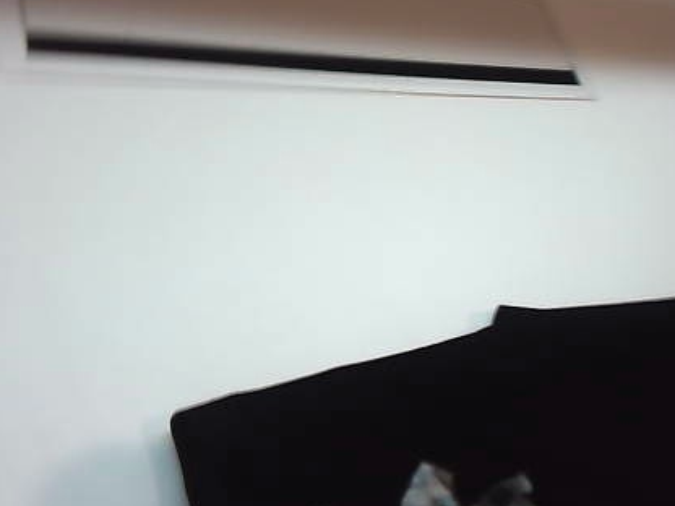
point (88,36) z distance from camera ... 0.40 m
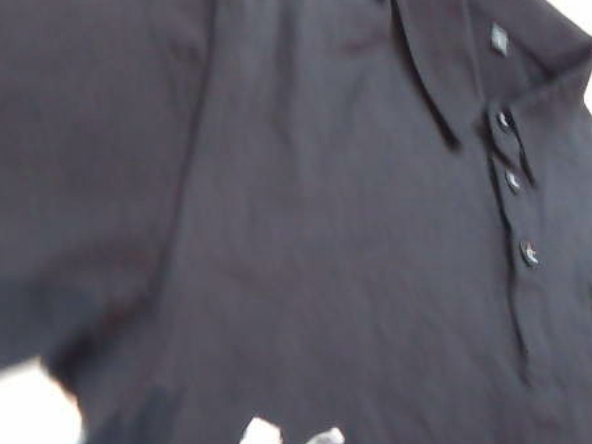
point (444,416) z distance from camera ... 0.27 m
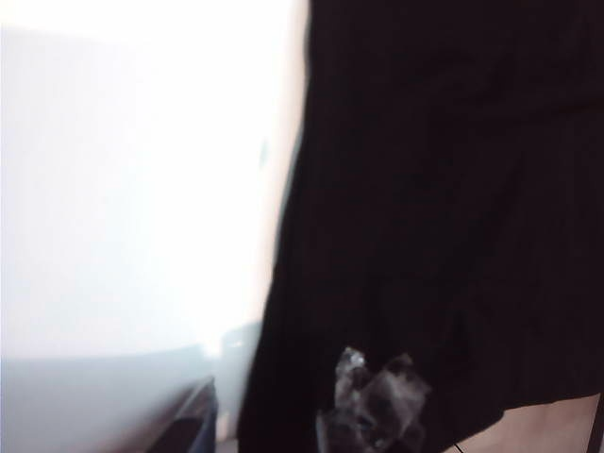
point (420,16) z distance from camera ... 0.12 m
